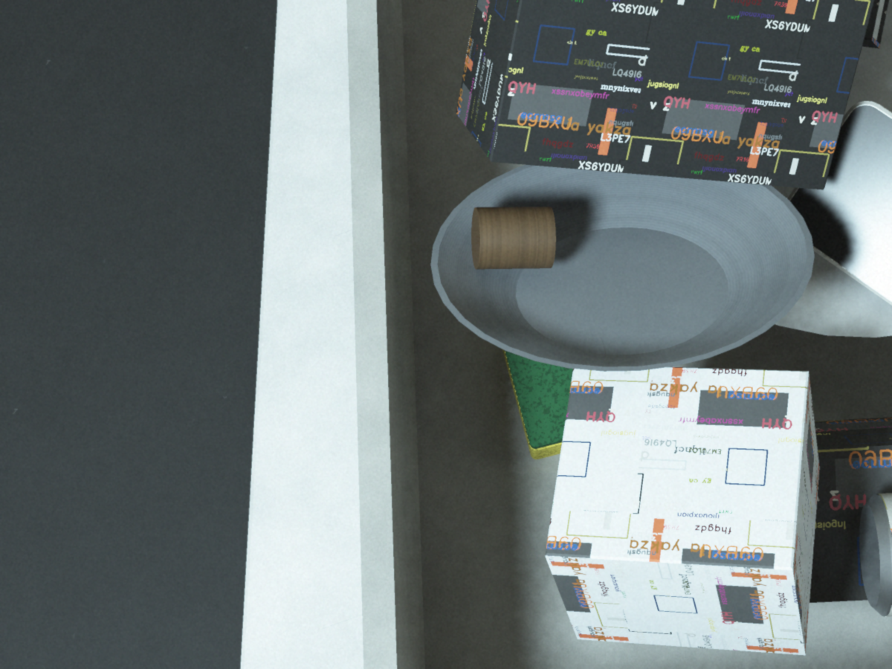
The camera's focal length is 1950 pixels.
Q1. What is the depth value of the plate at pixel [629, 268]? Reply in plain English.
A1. About 88.5 centimetres from the camera.

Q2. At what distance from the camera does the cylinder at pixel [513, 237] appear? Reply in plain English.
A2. I'd say 85.8 centimetres.

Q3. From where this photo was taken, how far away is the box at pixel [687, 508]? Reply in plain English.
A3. 77.3 centimetres, roughly.

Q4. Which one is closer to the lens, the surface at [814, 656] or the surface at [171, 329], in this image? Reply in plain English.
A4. the surface at [814, 656]

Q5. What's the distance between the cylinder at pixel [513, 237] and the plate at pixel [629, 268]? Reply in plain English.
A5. My estimate is 6.2 centimetres.

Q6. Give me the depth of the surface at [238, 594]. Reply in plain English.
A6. Looks like 174.9 centimetres.

